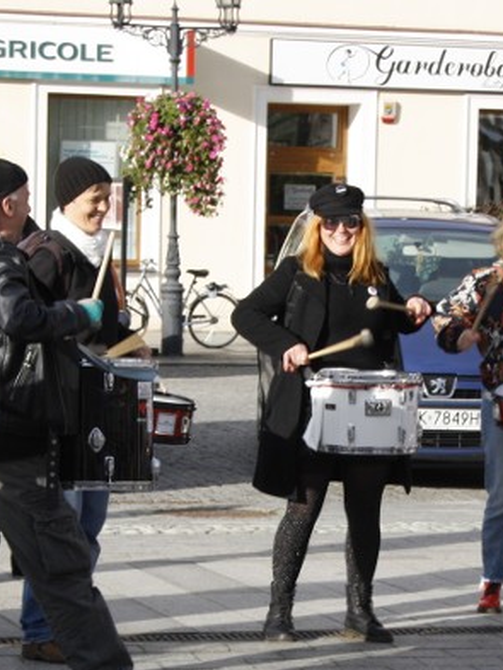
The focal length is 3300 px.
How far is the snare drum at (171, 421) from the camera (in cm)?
1189.3
